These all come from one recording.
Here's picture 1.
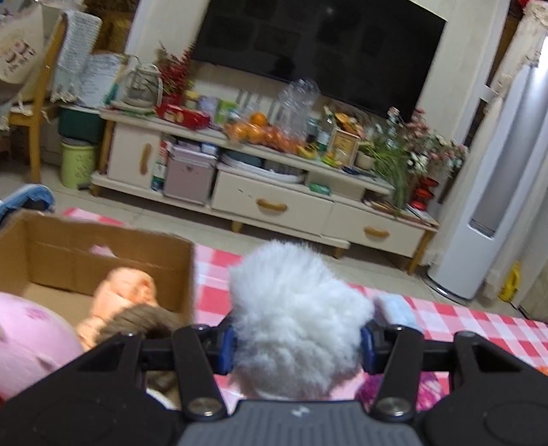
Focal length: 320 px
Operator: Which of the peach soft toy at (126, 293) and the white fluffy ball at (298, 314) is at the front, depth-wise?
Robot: the white fluffy ball
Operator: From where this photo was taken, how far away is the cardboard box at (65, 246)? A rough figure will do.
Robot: approx. 0.3 meters
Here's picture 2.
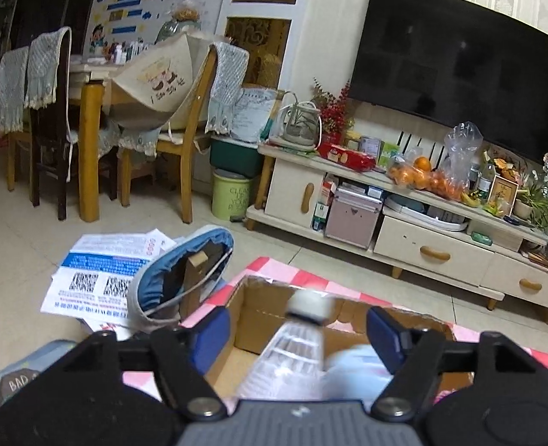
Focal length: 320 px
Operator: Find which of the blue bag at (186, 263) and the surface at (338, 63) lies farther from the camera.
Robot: the surface at (338, 63)
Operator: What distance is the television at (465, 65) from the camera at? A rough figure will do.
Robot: approx. 1.2 meters
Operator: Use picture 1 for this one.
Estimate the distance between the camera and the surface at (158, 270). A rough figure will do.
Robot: approx. 0.3 meters
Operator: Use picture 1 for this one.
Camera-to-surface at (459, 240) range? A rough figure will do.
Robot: approx. 1.5 meters
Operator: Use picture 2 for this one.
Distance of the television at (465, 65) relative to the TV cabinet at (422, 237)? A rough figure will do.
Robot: approx. 0.9 meters
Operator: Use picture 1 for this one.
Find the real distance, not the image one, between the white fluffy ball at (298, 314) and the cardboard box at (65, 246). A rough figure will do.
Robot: approx. 0.3 meters
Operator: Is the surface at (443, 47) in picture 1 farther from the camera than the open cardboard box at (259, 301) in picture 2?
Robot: yes
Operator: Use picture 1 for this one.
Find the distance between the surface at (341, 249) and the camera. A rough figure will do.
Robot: approx. 1.6 meters
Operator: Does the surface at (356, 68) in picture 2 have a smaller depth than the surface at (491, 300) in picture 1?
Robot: yes
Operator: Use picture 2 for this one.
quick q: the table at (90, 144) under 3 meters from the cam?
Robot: yes
